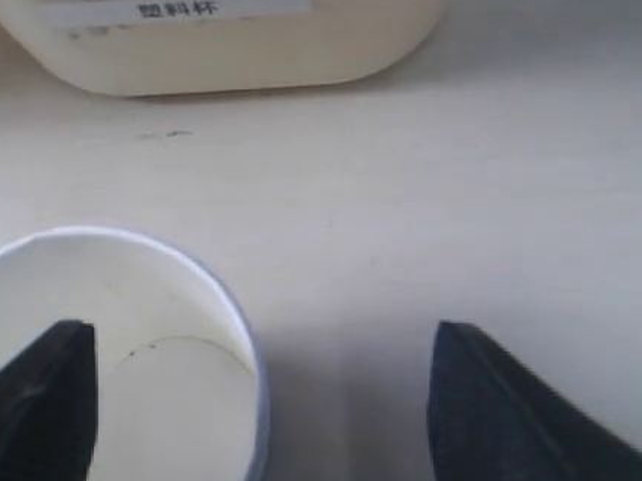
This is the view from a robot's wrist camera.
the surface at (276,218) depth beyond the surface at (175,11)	0.044 meters
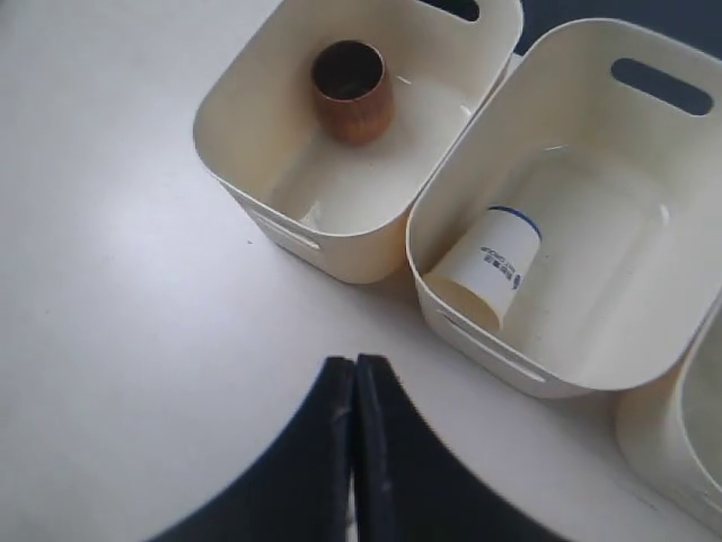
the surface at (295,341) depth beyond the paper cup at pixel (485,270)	0.067 meters
